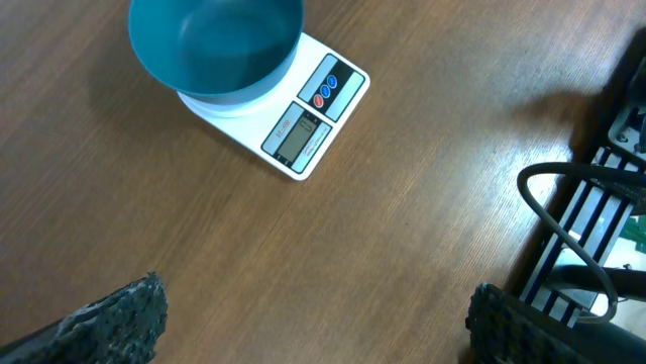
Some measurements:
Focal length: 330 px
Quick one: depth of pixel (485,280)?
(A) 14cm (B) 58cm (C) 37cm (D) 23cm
(C) 37cm

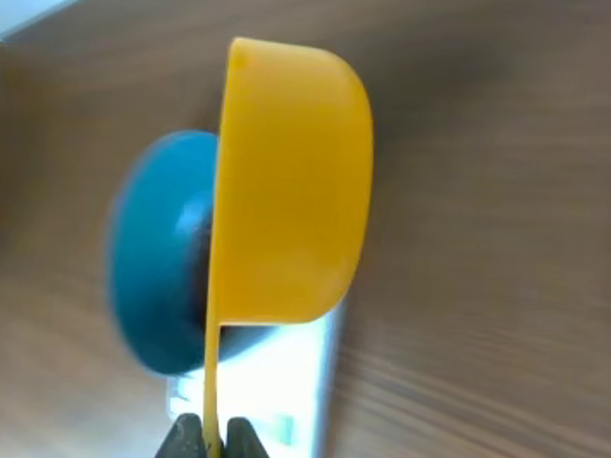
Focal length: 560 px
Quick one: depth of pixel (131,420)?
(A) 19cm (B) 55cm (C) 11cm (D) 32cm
(B) 55cm

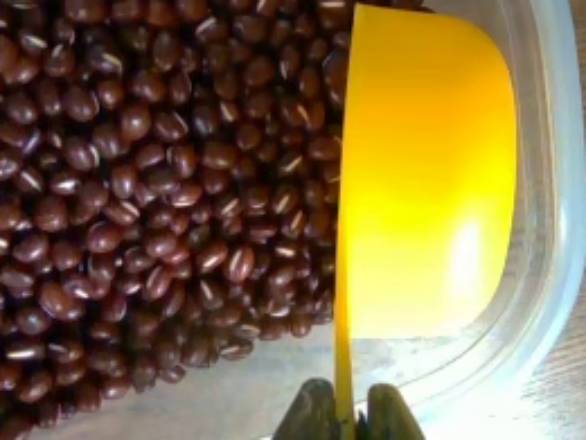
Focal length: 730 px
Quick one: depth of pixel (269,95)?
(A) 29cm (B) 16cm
(B) 16cm

